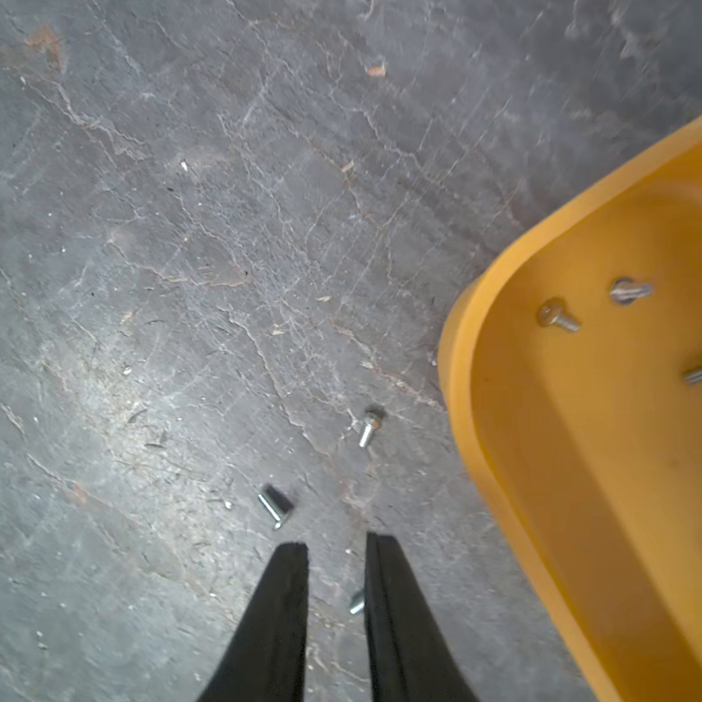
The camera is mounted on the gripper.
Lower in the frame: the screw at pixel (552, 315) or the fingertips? The fingertips
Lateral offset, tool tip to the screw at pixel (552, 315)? Right 0.092 m
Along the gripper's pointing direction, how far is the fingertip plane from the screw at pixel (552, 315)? Around 0.107 m
